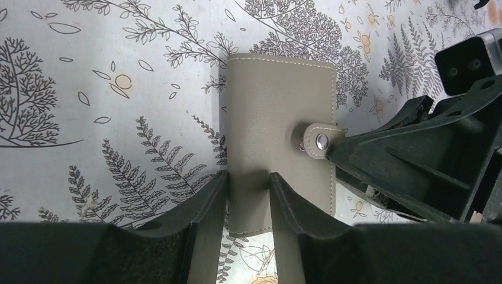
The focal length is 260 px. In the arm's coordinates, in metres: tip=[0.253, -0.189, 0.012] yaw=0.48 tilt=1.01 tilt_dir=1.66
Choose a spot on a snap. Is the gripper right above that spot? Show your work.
Snap: at (321, 142)
Going straight down, the gripper lands at: (248, 176)
Error right in the image ≈ 0.037 m
Error up in the image ≈ 0.020 m
Image right, in the arm's axes = (cos(yaw), sin(yaw)) = (cos(0.48), sin(0.48)) = (0.887, 0.462)
Image up, in the arm's axes = (-sin(yaw), cos(yaw)) = (-0.462, 0.887)
Move = error right × image right + error up × image up = 0.037 × (0.887, 0.462) + 0.020 × (-0.462, 0.887) = (0.024, 0.035) m
Target = tip + move = (0.253, -0.189) + (0.024, 0.035) = (0.277, -0.154) m
Length of the move = √(0.024² + 0.035²) = 0.042 m
Lined up (within 0.02 m)? 0.042 ≥ 0.02, so no
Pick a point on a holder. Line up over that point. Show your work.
Holder: at (279, 118)
Going straight down, the gripper lands at: (248, 176)
Error right in the image ≈ 0.016 m
Error up in the image ≈ 0.035 m
Image right, in the arm's axes = (cos(yaw), sin(yaw)) = (cos(0.48), sin(0.48)) = (0.887, 0.462)
Image up, in the arm's axes = (-sin(yaw), cos(yaw)) = (-0.462, 0.887)
Move = error right × image right + error up × image up = 0.016 × (0.887, 0.462) + 0.035 × (-0.462, 0.887) = (-0.002, 0.038) m
Target = tip + move = (0.253, -0.189) + (-0.002, 0.038) = (0.251, -0.151) m
Length of the move = √((-0.002)² + 0.038²) = 0.038 m
Already lined up (within 0.02 m)? 0.038 ≥ 0.02, so no
